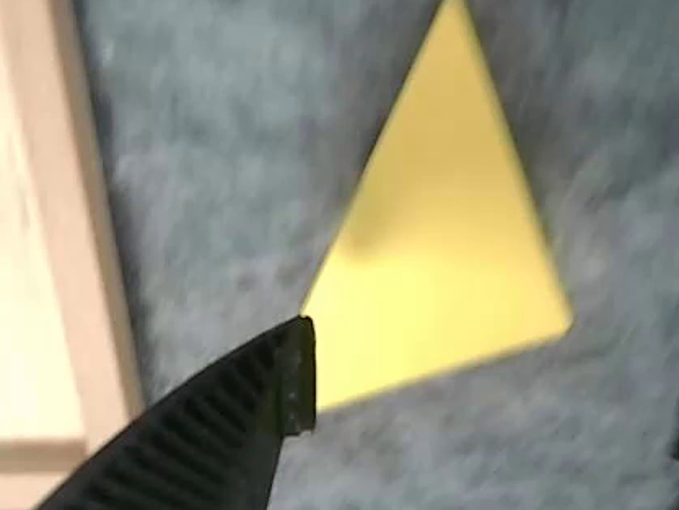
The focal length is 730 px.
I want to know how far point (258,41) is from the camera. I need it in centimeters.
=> Roughly 13.6 cm from the viewpoint.
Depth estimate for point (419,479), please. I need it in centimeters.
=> It's roughly 16.8 cm from the lens.
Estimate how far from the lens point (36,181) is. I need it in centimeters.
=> Approximately 13.9 cm.
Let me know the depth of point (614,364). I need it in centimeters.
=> I'd estimate 15.4 cm.
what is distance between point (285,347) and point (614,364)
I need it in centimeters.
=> Somewhere around 7.8 cm.
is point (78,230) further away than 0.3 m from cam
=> no
